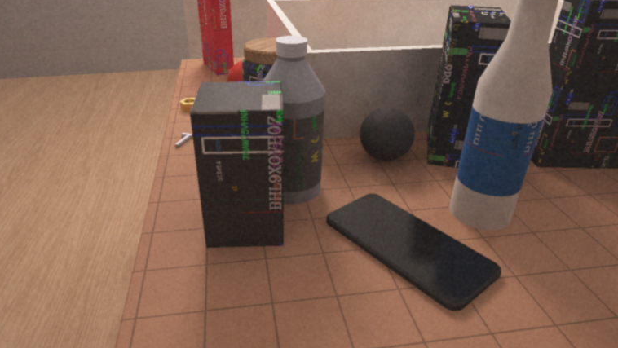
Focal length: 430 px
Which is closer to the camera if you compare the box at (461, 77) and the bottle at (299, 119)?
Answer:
bottle
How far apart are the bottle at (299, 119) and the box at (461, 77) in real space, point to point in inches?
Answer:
8
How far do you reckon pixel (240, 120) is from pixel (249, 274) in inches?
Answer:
5
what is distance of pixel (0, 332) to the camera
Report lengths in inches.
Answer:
45
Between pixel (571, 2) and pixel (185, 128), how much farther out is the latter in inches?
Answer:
5
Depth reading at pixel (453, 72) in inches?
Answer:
19
